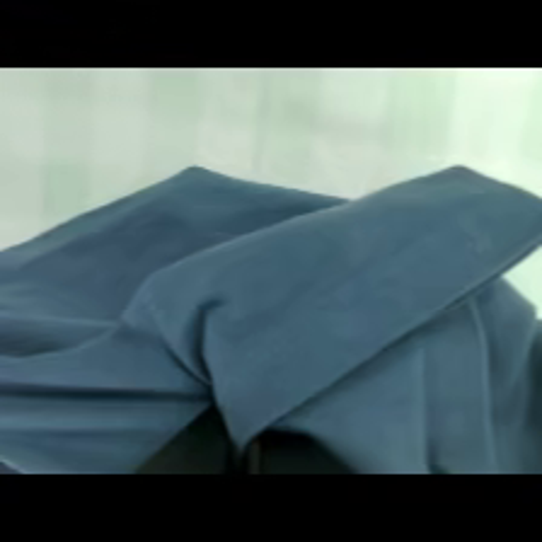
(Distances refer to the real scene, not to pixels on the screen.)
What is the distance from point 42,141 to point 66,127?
0.022 metres

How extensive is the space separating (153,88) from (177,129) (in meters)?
0.031

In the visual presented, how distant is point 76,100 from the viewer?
387mm

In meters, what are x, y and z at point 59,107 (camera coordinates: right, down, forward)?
(-0.124, -0.137, 0.392)

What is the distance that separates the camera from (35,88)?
0.393 meters

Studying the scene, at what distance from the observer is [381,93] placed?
335mm

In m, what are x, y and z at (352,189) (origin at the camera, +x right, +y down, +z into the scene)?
(0.074, -0.071, 0.351)

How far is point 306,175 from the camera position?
0.357m

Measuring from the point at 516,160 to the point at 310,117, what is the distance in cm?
12.3

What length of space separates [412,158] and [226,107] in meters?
0.122

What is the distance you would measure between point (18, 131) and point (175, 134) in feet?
0.395

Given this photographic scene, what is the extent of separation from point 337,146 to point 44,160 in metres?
0.209

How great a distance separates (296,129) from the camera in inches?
13.87

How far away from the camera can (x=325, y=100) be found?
344mm

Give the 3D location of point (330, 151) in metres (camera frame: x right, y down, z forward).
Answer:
(0.060, -0.095, 0.350)

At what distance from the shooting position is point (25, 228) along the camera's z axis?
41.5 cm

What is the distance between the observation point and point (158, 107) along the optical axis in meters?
0.373

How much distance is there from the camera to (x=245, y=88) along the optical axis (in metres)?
0.354
